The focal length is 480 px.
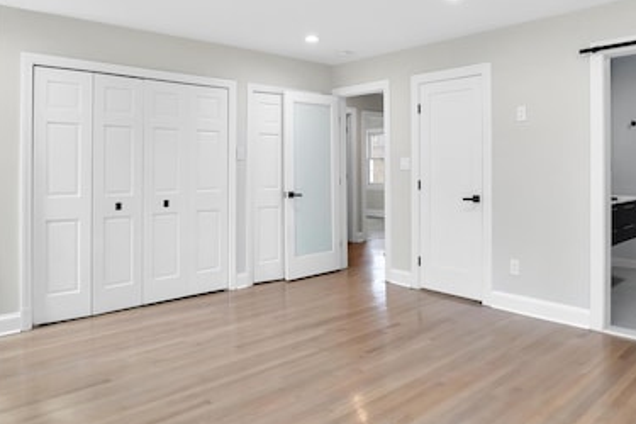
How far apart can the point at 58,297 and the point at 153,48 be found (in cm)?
234

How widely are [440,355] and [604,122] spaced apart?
2151 millimetres

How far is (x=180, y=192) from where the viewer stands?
487 centimetres

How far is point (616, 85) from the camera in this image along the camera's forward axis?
18.0ft

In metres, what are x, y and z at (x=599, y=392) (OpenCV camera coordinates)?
(1.61, 1.02, 2.67)

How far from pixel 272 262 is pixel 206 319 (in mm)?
1358

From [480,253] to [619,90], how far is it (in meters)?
3.08

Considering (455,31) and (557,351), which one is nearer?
(557,351)

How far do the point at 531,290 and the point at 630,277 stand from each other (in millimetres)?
2052

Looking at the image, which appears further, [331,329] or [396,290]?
[396,290]

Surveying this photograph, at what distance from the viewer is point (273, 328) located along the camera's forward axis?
3.99m

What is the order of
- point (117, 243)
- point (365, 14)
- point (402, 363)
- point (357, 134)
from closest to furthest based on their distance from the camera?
1. point (402, 363)
2. point (365, 14)
3. point (117, 243)
4. point (357, 134)

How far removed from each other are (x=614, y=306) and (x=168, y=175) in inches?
170

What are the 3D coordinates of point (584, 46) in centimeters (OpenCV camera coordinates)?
(212, -131, 350)

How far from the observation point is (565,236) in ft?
12.3

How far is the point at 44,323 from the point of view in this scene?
4300 millimetres

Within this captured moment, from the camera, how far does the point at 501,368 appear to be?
306 cm

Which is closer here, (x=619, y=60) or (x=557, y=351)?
(x=557, y=351)

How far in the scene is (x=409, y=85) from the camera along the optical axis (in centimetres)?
496

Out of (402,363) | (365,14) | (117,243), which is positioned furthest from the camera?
(117,243)

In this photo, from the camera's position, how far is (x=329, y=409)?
2.67m

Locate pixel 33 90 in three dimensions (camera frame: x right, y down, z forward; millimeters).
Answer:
(-2254, -992, 4080)

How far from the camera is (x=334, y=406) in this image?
270 centimetres
